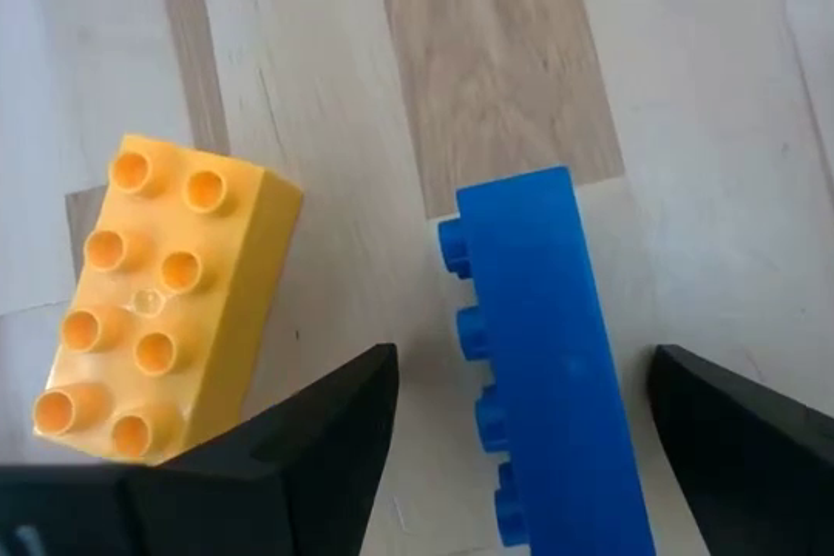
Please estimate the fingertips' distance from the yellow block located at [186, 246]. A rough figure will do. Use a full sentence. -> The yellow block located at [186, 246] sits 7 cm from the gripper's fingertips.
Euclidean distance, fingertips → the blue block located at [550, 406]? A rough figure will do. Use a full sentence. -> The distance from the fingertips to the blue block located at [550, 406] is 3 cm.
